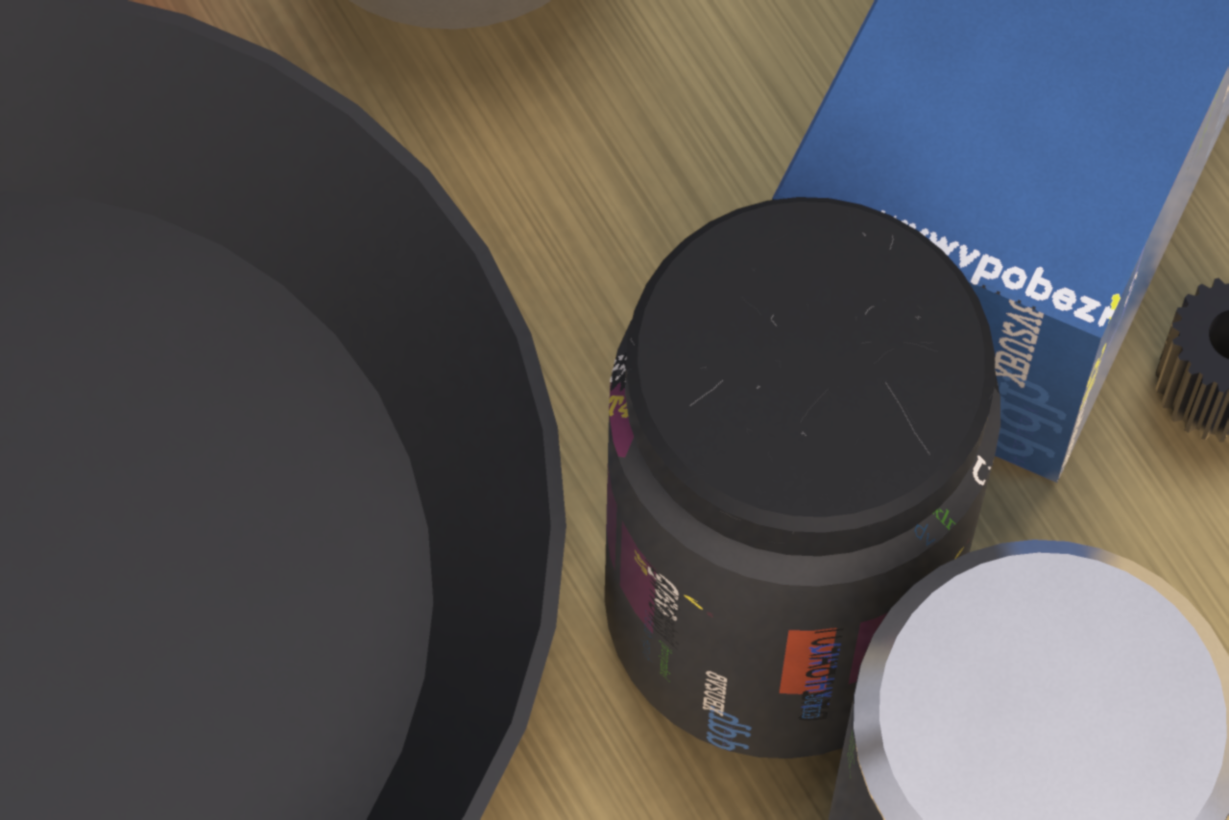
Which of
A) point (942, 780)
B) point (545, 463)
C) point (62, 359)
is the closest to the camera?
point (942, 780)

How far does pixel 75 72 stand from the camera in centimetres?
77.1

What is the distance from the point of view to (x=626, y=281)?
786mm

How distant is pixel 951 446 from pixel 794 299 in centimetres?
3.9

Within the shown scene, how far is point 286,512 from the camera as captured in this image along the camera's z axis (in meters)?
0.760

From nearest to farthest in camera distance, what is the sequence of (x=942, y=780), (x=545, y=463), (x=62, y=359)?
1. (x=942, y=780)
2. (x=545, y=463)
3. (x=62, y=359)

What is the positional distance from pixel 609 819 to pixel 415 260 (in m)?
0.119

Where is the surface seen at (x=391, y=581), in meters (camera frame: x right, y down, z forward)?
(-0.045, 0.035, 0.754)

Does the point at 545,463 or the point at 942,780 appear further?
the point at 545,463

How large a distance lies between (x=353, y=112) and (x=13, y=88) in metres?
0.076

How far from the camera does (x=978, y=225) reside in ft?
2.337

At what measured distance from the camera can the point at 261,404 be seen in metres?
0.769

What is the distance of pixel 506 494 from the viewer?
0.732 meters

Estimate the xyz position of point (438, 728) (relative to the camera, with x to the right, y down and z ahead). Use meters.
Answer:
(-0.035, 0.062, 0.728)

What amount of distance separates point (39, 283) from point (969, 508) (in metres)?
0.225

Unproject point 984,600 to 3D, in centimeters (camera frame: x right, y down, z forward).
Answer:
(6.2, 3.2, 62.7)

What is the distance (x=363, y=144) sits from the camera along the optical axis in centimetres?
75.1

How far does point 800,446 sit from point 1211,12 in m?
0.151

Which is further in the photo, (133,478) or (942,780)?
(133,478)

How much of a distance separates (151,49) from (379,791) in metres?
0.160

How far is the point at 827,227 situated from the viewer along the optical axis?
0.658 meters

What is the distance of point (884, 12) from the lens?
731 mm

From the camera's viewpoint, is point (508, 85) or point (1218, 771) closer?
point (1218, 771)
